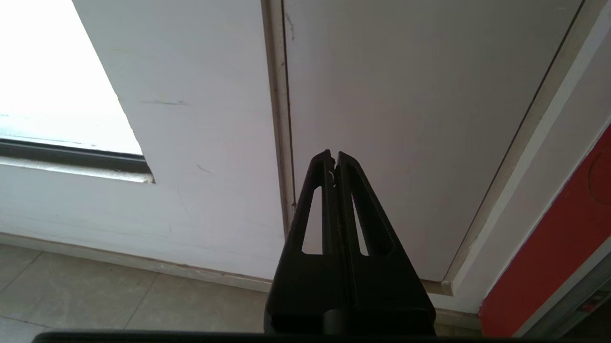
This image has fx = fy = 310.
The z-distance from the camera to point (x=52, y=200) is 113.4 cm.
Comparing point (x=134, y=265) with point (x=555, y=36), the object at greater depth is point (x=134, y=265).
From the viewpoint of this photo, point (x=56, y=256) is 136.6 cm away.
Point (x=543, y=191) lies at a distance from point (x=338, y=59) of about 54.2 cm.
